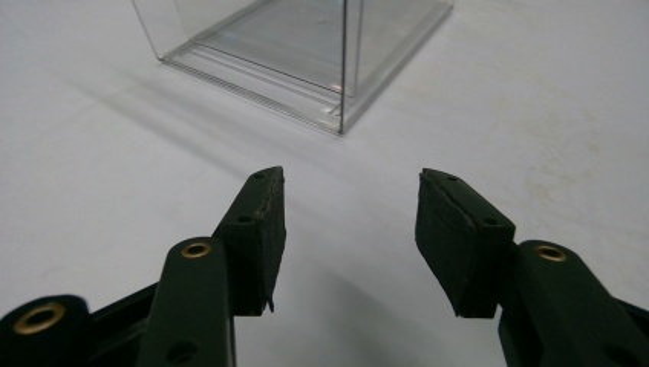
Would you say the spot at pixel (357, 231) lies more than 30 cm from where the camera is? no
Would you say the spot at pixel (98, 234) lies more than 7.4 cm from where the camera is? yes
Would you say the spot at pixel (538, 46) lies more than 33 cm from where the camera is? no
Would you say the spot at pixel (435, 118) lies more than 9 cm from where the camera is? yes
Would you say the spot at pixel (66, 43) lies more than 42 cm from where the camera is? no
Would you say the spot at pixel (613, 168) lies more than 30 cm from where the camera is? no
